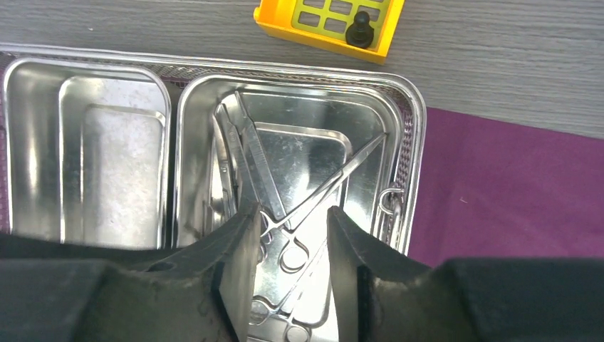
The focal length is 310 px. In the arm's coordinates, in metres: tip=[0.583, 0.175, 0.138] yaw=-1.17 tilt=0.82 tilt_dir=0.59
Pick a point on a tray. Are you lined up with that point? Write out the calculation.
Tray: at (87, 135)
Spot straight below the gripper: (321, 186)
Offset right in the image ~ -0.228 m
Offset up in the image ~ 0.047 m
Image right, in the arm's axes = (cos(yaw), sin(yaw)) = (cos(-1.17), sin(-1.17)) = (0.390, -0.921)
Image up, in the arm's axes = (-sin(yaw), cos(yaw)) = (0.921, 0.390)
Move = offset right * image right + offset up * image up = -0.228 * (0.390, -0.921) + 0.047 * (0.921, 0.390) = (-0.046, 0.228) m
Goal = tip + move = (0.583, 0.175) + (-0.046, 0.228) = (0.537, 0.403) m
Length of the move = sqrt((-0.046)**2 + 0.228**2) = 0.233 m
Lined up (within 0.02 m)? 0.233 >= 0.02, so no
